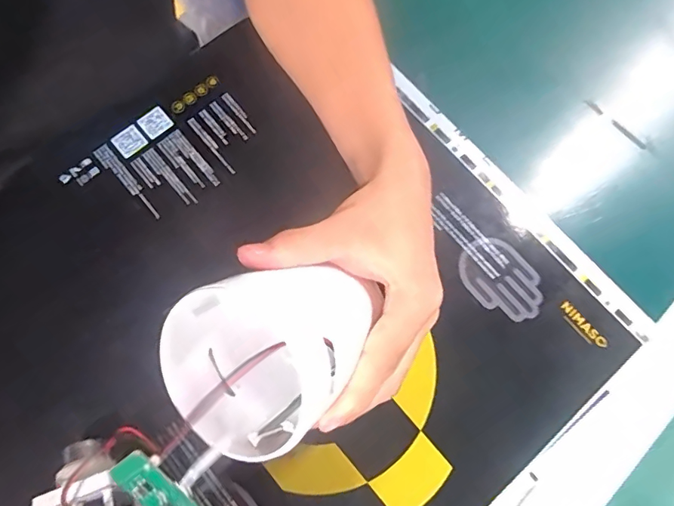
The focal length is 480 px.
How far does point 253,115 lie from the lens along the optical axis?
0.342 m

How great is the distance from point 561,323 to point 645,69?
24.2 cm

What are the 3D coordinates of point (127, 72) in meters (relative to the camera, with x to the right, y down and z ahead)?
(-0.144, -0.124, 0.323)

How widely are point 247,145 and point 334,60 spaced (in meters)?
0.086

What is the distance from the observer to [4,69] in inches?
11.80

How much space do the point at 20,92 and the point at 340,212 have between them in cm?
23.4

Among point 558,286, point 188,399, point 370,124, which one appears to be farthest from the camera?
point 558,286

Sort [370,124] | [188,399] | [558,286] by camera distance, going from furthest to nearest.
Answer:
[558,286] → [370,124] → [188,399]

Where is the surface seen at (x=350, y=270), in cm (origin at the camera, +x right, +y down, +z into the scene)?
(0.7, 0.9, 24.0)

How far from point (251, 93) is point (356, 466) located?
261 mm

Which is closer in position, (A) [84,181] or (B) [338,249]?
(B) [338,249]

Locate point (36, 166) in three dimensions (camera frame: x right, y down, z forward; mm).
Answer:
(-206, -59, 321)

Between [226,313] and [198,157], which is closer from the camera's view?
[226,313]

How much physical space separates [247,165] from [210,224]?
0.050 m

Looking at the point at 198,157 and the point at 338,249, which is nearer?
the point at 338,249

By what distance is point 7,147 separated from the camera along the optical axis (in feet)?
1.026

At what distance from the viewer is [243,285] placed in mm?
217

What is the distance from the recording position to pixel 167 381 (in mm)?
219

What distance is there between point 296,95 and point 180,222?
0.400 feet

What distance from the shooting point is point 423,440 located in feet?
0.962

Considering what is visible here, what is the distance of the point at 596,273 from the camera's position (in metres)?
0.322

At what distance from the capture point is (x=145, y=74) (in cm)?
32.7

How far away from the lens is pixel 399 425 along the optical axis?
0.297 m
